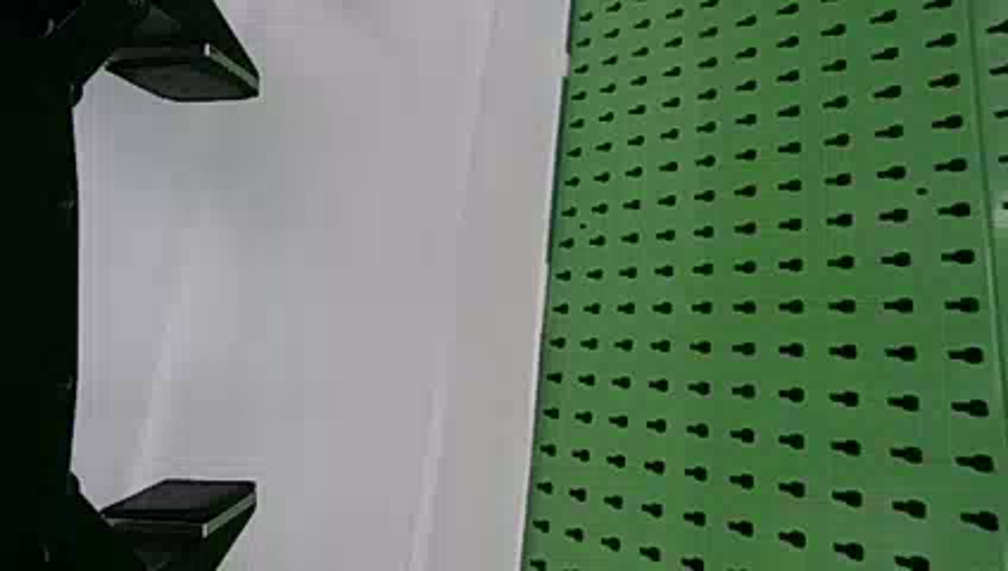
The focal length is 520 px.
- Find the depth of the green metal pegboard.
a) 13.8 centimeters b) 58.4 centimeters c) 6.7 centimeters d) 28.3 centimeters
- b) 58.4 centimeters
